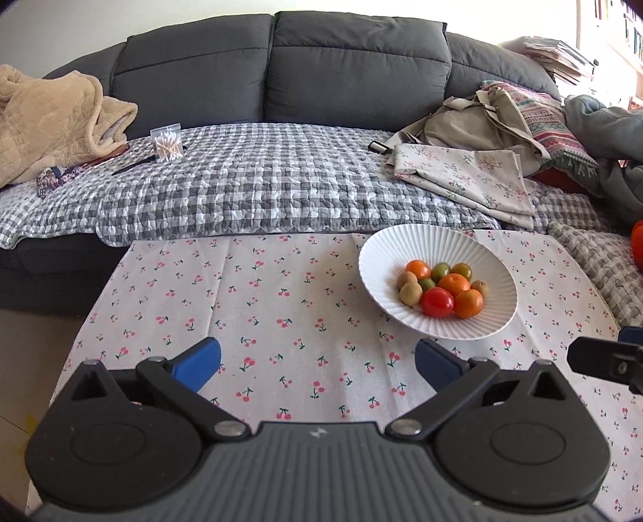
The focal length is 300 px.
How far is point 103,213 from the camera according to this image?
452 millimetres

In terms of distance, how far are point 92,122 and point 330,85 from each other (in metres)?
0.759

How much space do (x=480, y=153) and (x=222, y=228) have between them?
1.953 ft

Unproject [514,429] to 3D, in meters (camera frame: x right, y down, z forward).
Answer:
(0.045, 0.037, 0.051)

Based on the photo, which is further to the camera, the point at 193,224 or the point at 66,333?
the point at 66,333

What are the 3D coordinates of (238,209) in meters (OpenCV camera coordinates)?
(-0.128, -0.098, 0.464)

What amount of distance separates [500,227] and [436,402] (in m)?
0.545

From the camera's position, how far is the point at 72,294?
51.9cm

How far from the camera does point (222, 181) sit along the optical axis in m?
0.483

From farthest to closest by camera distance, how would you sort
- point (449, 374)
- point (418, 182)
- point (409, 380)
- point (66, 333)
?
point (66, 333) > point (418, 182) > point (409, 380) > point (449, 374)

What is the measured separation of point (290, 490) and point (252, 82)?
1.016 meters

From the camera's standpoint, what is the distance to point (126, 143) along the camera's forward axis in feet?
2.577

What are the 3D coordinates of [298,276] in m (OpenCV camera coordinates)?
(-0.026, 0.009, 0.400)

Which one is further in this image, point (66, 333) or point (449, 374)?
point (66, 333)

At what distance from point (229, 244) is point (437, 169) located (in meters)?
0.435

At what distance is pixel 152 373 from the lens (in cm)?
8.0

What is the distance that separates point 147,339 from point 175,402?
29.8cm

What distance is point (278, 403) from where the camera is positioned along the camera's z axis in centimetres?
26.8

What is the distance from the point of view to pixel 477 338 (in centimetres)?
27.4

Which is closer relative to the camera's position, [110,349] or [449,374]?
[449,374]

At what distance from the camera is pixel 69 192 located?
50.6cm

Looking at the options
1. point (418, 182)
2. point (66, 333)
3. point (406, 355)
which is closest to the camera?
point (406, 355)

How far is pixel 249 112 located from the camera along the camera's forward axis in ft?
2.762
